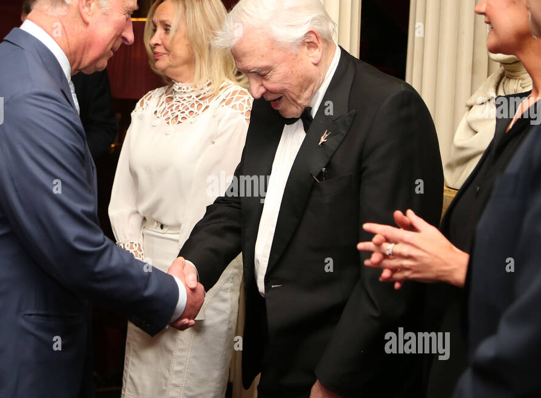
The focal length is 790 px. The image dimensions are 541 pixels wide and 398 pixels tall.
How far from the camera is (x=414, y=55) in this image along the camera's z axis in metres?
3.24

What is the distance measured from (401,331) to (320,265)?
10.9 inches

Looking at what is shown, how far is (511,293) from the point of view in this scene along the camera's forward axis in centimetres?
129

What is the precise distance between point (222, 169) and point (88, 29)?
0.89m

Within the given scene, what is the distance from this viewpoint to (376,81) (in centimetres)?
217

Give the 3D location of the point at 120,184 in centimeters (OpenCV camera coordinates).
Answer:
(-59, -6, 310)

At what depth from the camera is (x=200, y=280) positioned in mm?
2440

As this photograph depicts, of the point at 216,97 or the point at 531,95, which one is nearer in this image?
the point at 531,95

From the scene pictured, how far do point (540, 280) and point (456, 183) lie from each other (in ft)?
5.32

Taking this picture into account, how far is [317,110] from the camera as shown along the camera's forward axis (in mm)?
2212

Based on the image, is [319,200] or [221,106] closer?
[319,200]

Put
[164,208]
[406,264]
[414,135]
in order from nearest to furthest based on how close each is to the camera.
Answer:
[406,264], [414,135], [164,208]

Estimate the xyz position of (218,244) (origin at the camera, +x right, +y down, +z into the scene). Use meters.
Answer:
(-0.16, 0.15, 2.51)

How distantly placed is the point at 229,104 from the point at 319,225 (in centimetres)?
95

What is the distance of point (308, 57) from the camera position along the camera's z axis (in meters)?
2.21

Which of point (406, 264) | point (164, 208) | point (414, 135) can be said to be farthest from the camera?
point (164, 208)

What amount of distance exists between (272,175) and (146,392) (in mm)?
1108

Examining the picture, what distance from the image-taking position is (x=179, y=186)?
2873 mm

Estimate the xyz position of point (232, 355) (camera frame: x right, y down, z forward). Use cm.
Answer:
(-16, 65, 324)

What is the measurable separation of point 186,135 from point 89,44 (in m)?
0.81

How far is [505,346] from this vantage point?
3.57 feet

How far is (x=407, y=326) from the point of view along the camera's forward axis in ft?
6.95
